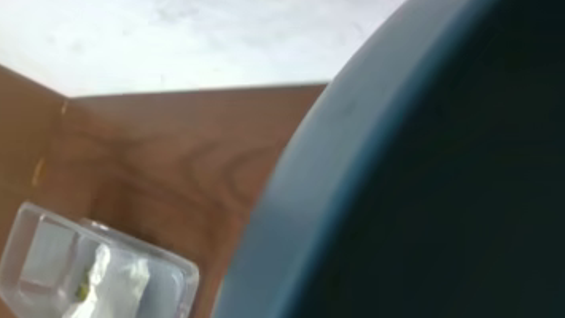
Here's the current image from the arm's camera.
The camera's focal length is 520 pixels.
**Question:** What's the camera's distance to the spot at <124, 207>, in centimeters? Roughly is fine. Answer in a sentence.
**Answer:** Looking through the camera, the spot at <124, 207> is about 70 cm away.

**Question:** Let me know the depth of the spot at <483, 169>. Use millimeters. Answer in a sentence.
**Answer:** The depth of the spot at <483, 169> is 121 mm.

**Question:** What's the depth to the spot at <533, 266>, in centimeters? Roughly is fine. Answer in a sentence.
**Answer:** Seen from the camera, the spot at <533, 266> lies at a depth of 14 cm.

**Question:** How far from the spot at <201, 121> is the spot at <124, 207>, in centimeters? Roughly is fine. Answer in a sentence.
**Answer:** The 3D distance between the spot at <124, 207> and the spot at <201, 121> comes to 17 cm.

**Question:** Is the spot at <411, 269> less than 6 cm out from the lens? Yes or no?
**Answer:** No

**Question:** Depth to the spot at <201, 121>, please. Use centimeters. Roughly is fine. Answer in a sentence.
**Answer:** The depth of the spot at <201, 121> is 65 cm.

